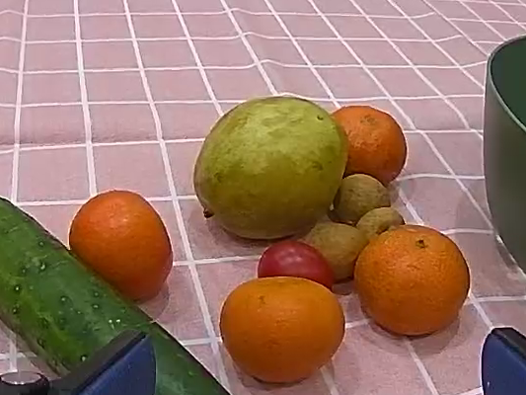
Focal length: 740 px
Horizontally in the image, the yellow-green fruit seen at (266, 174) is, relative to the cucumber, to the right.
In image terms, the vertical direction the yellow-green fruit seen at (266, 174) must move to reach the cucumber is down.
